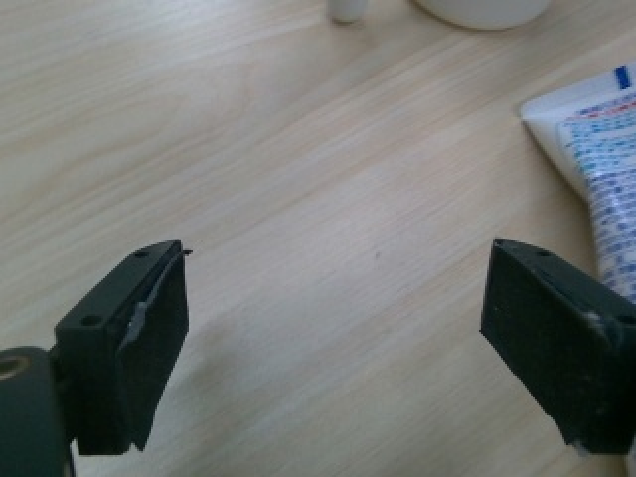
farther from camera: the spot at (358, 98) or the spot at (34, 205)?
the spot at (358, 98)
Okay, the spot at (442, 50) versus the spot at (352, 263): which one's closer to the camera?
the spot at (352, 263)
The spot at (368, 58) vs the spot at (207, 448): is the first one nearer the camera? (Y/N)
N
What's the distance from my viewpoint to the spot at (249, 315), in metres?
approx. 0.133 meters
